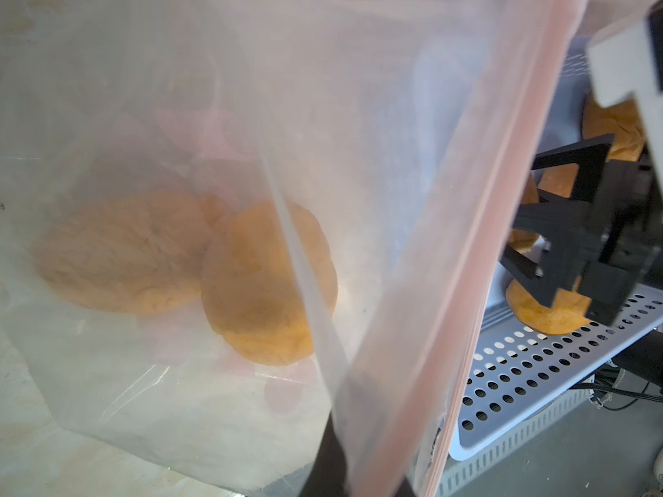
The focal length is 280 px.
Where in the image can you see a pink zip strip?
(490, 214)

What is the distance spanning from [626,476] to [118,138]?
0.879 metres

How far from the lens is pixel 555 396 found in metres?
0.233

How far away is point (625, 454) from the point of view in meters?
0.475

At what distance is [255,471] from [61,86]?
0.898ft

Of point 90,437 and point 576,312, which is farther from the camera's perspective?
point 576,312

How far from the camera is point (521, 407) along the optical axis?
228 mm

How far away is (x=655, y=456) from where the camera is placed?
52.5cm

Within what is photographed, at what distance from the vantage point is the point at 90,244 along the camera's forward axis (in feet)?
0.531

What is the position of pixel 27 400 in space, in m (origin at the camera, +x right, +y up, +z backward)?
(-0.174, -0.082, -0.178)

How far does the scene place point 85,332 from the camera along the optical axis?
0.579 feet

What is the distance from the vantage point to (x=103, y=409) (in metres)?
0.192

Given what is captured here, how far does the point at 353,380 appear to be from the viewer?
0.769ft

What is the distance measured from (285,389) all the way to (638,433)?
0.691 meters

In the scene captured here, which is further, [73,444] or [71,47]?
[73,444]

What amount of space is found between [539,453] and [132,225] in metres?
0.537

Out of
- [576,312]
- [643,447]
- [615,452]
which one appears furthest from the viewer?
[643,447]

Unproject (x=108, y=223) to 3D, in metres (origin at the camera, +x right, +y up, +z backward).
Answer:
(-0.122, 0.013, -0.163)
